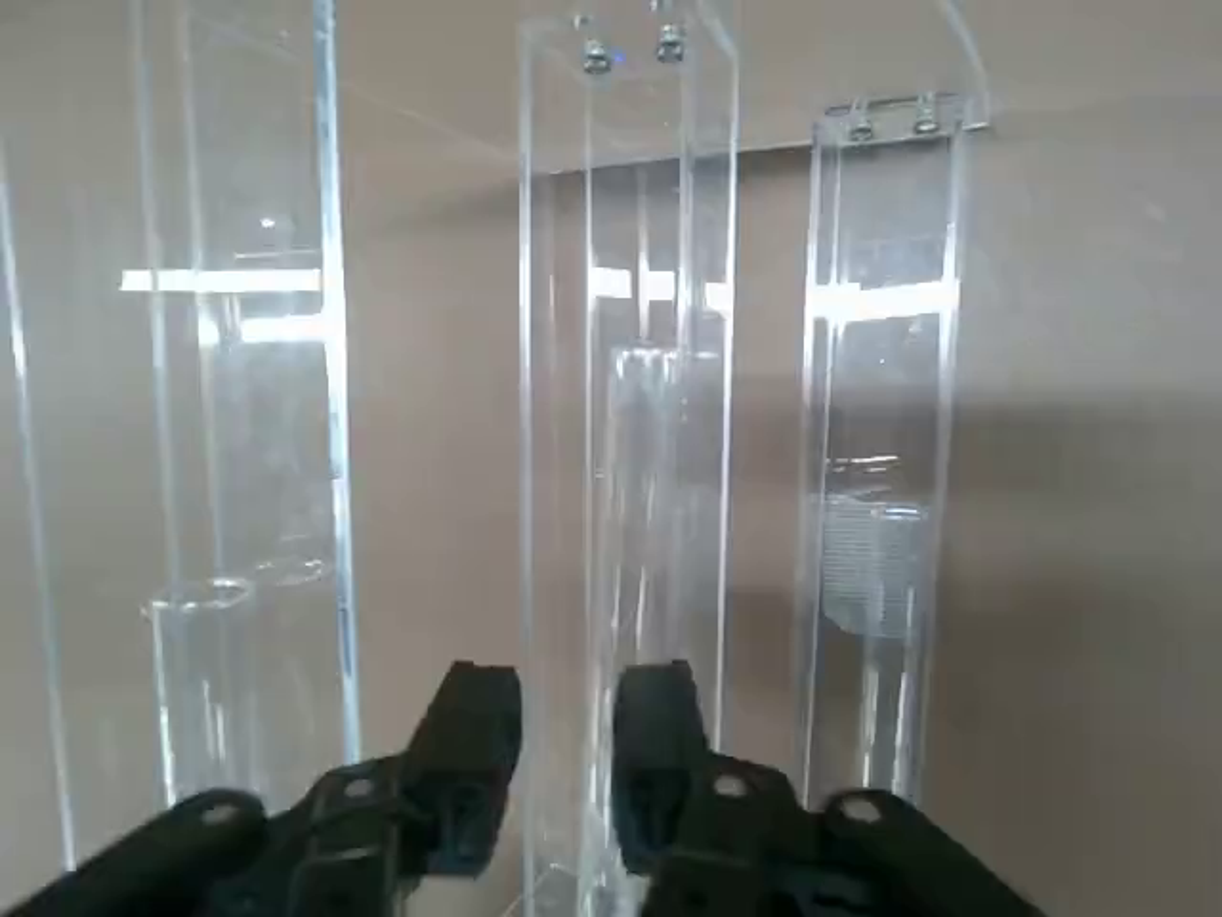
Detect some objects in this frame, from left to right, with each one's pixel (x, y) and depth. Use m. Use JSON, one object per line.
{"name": "clear acrylic dispenser", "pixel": [629, 111], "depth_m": 0.271}
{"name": "clear acrylic dispenser", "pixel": [888, 184], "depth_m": 0.242}

